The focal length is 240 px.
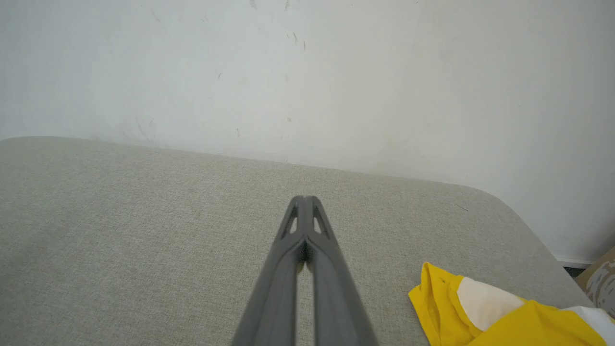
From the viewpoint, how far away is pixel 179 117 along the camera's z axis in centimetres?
58.5

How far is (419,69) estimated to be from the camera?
1.530 ft

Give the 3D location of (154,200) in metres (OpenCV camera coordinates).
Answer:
(-0.211, 0.037, 0.328)

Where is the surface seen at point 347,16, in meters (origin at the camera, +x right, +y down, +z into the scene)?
(0.076, -0.291, 0.431)

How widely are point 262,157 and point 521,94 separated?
0.587 metres

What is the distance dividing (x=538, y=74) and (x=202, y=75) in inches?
27.21

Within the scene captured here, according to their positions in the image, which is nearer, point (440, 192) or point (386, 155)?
point (440, 192)

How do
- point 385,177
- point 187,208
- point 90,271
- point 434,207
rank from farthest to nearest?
point 385,177 → point 434,207 → point 187,208 → point 90,271

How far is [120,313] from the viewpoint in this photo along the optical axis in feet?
0.669

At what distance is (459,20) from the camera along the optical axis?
415mm

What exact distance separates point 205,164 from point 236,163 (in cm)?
5.4

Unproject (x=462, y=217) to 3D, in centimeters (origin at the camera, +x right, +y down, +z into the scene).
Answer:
(24.6, 7.0, 36.8)

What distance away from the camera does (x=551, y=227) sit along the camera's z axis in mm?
628

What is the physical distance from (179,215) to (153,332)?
0.467 feet

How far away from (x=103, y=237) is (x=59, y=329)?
100mm

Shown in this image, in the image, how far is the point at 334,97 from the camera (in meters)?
0.516

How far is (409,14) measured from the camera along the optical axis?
41.9 centimetres

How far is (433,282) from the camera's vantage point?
0.793ft

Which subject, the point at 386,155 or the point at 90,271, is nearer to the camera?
the point at 90,271

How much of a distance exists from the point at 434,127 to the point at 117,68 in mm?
737

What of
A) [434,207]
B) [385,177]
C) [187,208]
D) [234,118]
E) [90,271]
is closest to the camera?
[90,271]

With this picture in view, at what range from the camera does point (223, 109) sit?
56.0 centimetres
